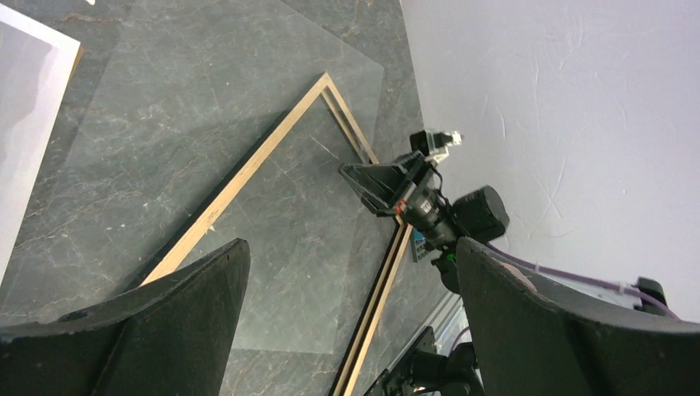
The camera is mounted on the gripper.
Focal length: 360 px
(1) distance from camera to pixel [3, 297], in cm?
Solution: approximately 24.3 cm
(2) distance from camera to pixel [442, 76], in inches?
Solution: approximately 32.0 in
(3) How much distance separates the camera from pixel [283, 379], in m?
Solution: approximately 0.434 m
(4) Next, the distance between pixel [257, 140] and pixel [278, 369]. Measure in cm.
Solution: approximately 27.8 cm
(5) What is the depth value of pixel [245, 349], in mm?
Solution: approximately 394 mm
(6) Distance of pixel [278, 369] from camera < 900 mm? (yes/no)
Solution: yes
